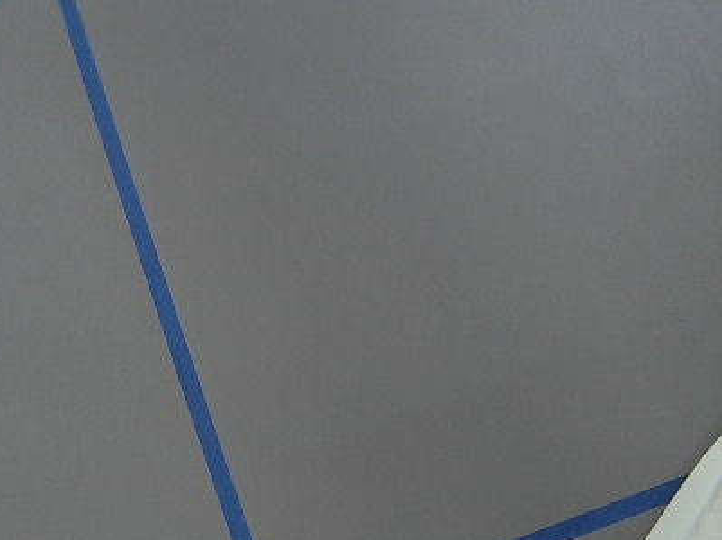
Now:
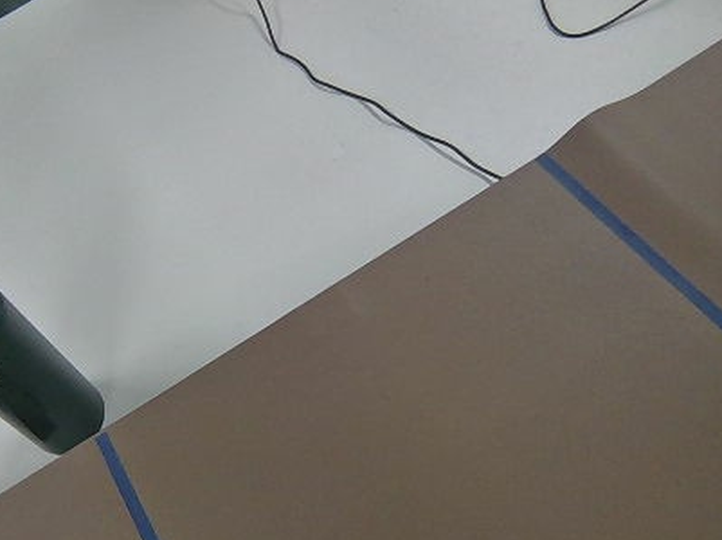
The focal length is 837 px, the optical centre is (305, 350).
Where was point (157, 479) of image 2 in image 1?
[123, 51]
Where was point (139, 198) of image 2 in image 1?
out of view
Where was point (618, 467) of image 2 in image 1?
[652, 158]
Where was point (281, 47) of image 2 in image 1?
out of view
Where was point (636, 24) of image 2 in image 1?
out of view
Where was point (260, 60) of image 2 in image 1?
out of view
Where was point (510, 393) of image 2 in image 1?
[557, 48]
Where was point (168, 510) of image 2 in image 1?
[130, 89]
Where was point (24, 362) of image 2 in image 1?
out of view
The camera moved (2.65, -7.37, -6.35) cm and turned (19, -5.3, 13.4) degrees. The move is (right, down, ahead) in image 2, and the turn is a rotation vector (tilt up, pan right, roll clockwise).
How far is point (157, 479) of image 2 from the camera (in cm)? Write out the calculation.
Same point in image 1: (123, 51)
Lens distortion: small
With the camera's turn undone = (123, 51) rotated by (-19, 5.3, -13.4) degrees = (181, 378)
Shift in y = 378 − 479 = -101 px
Pixels from centre = 378 − 350 = 28 px
Depth = (focal length × move down − pixels from centre × move ahead) ÷ shift = (837 × (-7.37) − 28 × (-6.35)) ÷ (-101) = (-6168.69 − (-177.8)) ÷ (-101) = -5990.89 ÷ (-101) = 59.3 cm
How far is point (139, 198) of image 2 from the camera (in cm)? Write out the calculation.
Same point in image 1: out of view, so can't triangulate
Estimated depth ≈ 86.9 cm
